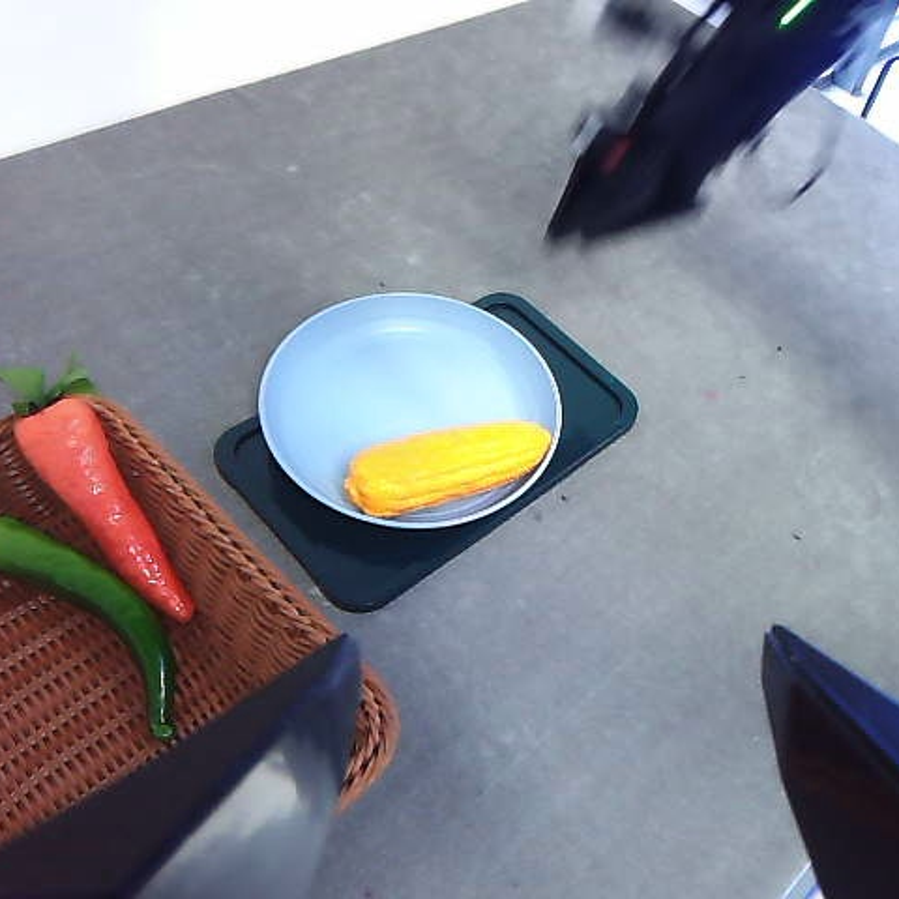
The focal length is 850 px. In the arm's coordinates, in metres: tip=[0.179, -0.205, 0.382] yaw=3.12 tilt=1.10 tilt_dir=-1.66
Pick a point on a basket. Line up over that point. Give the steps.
Basket: pixel (8, 695)
Spot straight below the gripper: below the image
Error right in the image ≈ -0.247 m
Error up in the image ≈ 0.142 m
Image right, in the arm's axes = (cos(yaw), sin(yaw)) = (cos(3.12), sin(3.12)) = (-1.000, 0.022)
Image up, in the arm's axes = (-sin(yaw), cos(yaw)) = (-0.022, -1.000)
Move = error right × image right + error up × image up = -0.247 × (-1.000, 0.022) + 0.142 × (-0.022, -1.000) = (0.244, -0.147) m
Target = tip + move = (0.179, -0.205) + (0.244, -0.147) = (0.423, -0.352) m
Distance to move = √(0.244² + (-0.147)²) = 0.285 m
Lined up already (within 0.02 m)? 0.285 ≥ 0.02, so no
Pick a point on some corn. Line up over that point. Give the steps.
Corn: pixel (448, 467)
Spot straight below the gripper: below the image
Error right in the image ≈ -0.034 m
Error up in the image ≈ 0.296 m
Image right, in the arm's axes = (cos(yaw), sin(yaw)) = (cos(3.12), sin(3.12)) = (-1.000, 0.022)
Image up, in the arm's axes = (-sin(yaw), cos(yaw)) = (-0.022, -1.000)
Move = error right × image right + error up × image up = -0.034 × (-1.000, 0.022) + 0.296 × (-0.022, -1.000) = (0.027, -0.297) m
Target = tip + move = (0.179, -0.205) + (0.027, -0.297) = (0.206, -0.502) m
Distance to move = √(0.027² + (-0.297)²) = 0.298 m
Lined up already (within 0.02 m)? 0.298 ≥ 0.02, so no
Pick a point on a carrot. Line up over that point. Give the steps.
Carrot: pixel (103, 495)
Spot straight below the gripper: below the image
Error right in the image ≈ -0.217 m
Error up in the image ≈ 0.235 m
Image right, in the arm's axes = (cos(yaw), sin(yaw)) = (cos(3.12), sin(3.12)) = (-1.000, 0.022)
Image up, in the arm's axes = (-sin(yaw), cos(yaw)) = (-0.022, -1.000)
Move = error right × image right + error up × image up = -0.217 × (-1.000, 0.022) + 0.235 × (-0.022, -1.000) = (0.212, -0.240) m
Target = tip + move = (0.179, -0.205) + (0.212, -0.240) = (0.391, -0.445) m
Distance to move = √(0.212² + (-0.240)²) = 0.320 m
Lined up already (within 0.02 m)? 0.320 ≥ 0.02, so no
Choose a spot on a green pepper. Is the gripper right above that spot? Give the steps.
Green pepper: pixel (83, 590)
Spot straight below the gripper: below the image
Error right in the image ≈ -0.217 m
Error up in the image ≈ 0.188 m
Image right, in the arm's axes = (cos(yaw), sin(yaw)) = (cos(3.12), sin(3.12)) = (-1.000, 0.022)
Image up, in the arm's axes = (-sin(yaw), cos(yaw)) = (-0.022, -1.000)
Move = error right × image right + error up × image up = -0.217 × (-1.000, 0.022) + 0.188 × (-0.022, -1.000) = (0.213, -0.193) m
Target = tip + move = (0.179, -0.205) + (0.213, -0.193) = (0.392, -0.398) m
Distance to move = √(0.213² + (-0.193)²) = 0.287 m
Lined up (within 0.02 m)? 0.287 ≥ 0.02, so no
